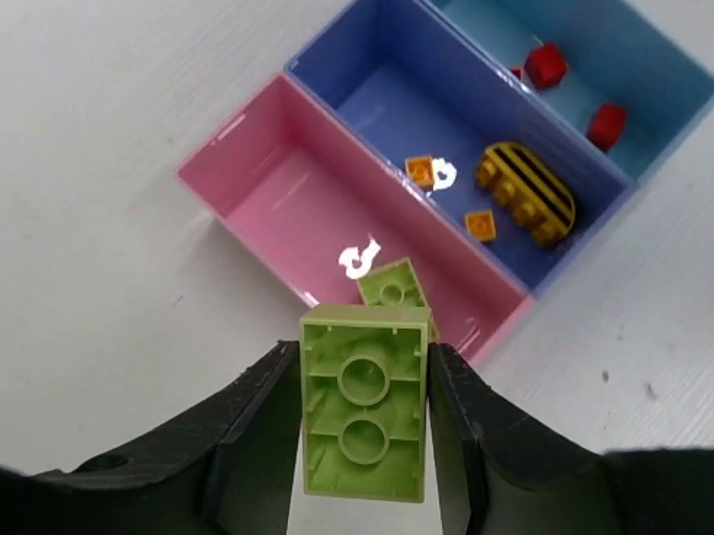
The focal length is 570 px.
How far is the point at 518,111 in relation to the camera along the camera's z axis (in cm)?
29.1

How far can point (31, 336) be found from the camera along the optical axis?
335mm

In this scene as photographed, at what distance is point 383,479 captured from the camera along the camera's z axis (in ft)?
0.46

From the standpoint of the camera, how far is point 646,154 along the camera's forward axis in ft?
1.08

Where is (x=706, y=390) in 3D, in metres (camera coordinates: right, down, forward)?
(0.203, 0.071, 0.317)

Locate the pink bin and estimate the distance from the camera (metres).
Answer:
(278,207), 0.340 metres

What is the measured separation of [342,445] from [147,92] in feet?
0.97

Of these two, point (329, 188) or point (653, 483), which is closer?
point (653, 483)

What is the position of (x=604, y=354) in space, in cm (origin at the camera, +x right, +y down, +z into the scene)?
(14.4, 5.0, 32.2)

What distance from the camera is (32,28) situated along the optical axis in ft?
1.22

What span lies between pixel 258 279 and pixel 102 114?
0.467 ft

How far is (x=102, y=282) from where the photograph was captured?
13.38 inches

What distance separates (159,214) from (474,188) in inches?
7.42

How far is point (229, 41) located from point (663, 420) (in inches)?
13.69

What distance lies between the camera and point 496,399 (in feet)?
0.33

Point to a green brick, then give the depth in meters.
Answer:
(365,431), 0.143 meters

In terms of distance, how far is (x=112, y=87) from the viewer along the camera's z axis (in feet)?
1.19

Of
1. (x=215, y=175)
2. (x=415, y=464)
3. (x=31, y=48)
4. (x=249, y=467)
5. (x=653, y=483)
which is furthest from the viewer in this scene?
(x=31, y=48)
